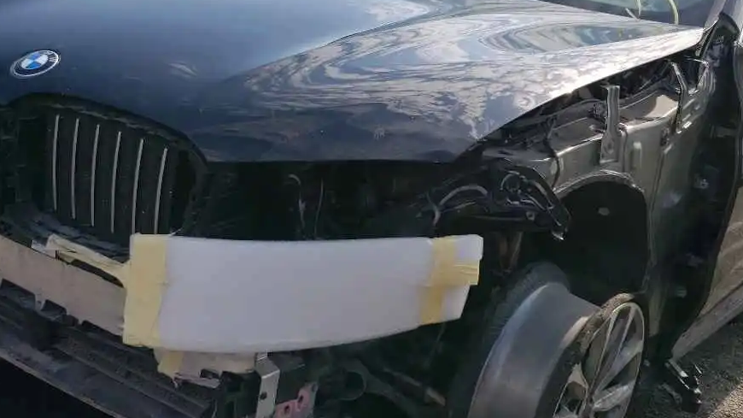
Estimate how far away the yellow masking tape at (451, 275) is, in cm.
229.9
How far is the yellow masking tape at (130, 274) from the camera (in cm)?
213.3
